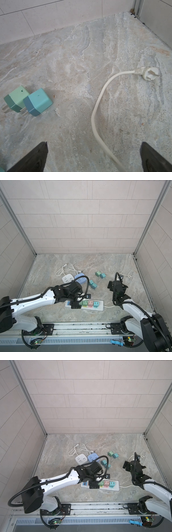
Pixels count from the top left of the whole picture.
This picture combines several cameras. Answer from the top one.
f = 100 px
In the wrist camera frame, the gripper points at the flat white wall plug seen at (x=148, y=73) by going up.
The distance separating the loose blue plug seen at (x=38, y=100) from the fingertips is 0.157 metres.
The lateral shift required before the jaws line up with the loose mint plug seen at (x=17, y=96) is 0.160 metres left.
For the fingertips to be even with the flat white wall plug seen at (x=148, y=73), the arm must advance 0.151 metres.
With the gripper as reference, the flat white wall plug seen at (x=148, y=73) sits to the right.
